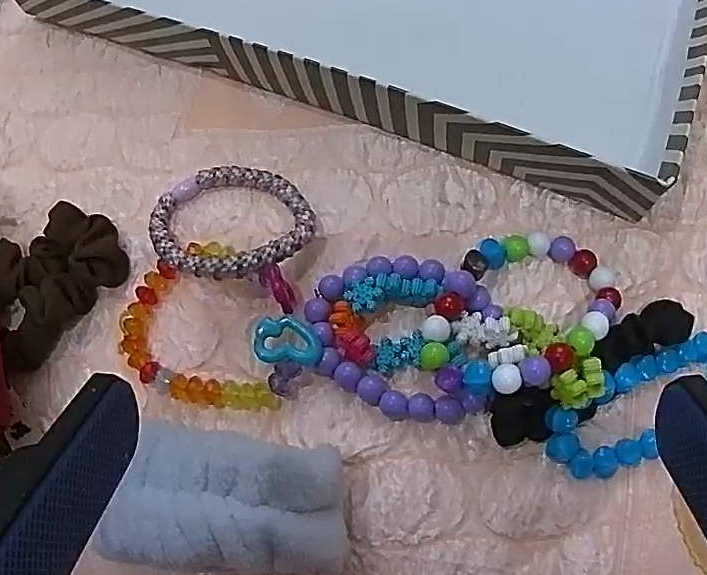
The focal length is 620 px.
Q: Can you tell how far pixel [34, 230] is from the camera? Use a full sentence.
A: The camera's distance to pixel [34, 230] comes out to 24 cm.
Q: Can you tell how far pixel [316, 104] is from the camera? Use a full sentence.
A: The camera's distance to pixel [316, 104] comes out to 24 cm.
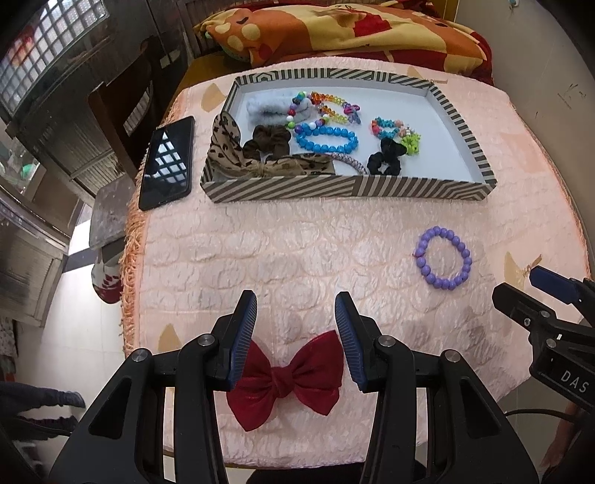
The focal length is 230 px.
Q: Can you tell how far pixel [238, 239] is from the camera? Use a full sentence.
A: The camera's distance to pixel [238, 239] comes out to 22 cm.
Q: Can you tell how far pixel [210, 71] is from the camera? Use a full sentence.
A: The camera's distance to pixel [210, 71] comes out to 39 cm.
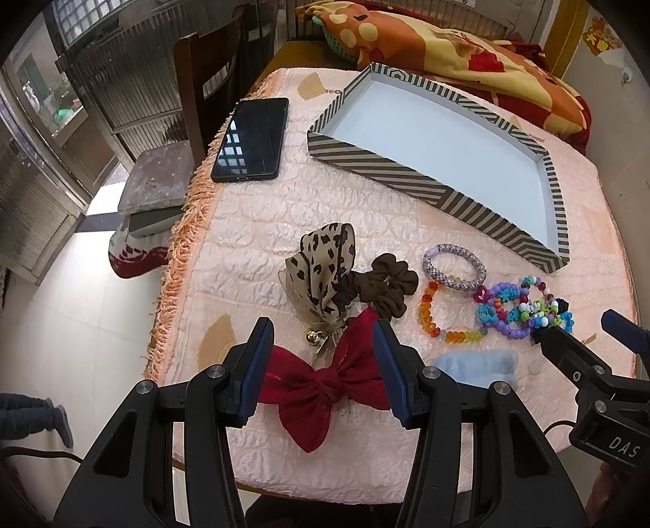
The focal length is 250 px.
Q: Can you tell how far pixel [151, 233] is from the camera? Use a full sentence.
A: The camera's distance to pixel [151, 233] comes out to 63 cm.
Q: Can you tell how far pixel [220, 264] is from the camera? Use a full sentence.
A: The camera's distance to pixel [220, 264] comes out to 21 cm.
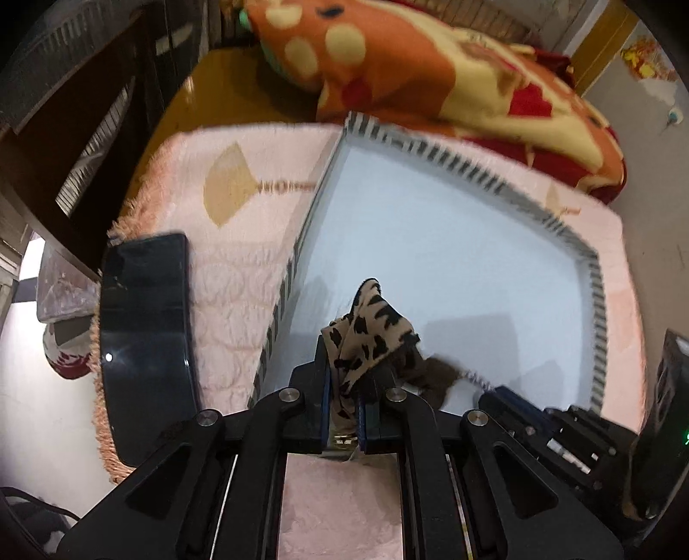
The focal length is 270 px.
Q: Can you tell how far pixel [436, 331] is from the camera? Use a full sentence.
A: The camera's distance to pixel [436, 331] comes out to 18 cm.
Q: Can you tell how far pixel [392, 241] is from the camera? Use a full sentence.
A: The camera's distance to pixel [392, 241] comes out to 19 cm.
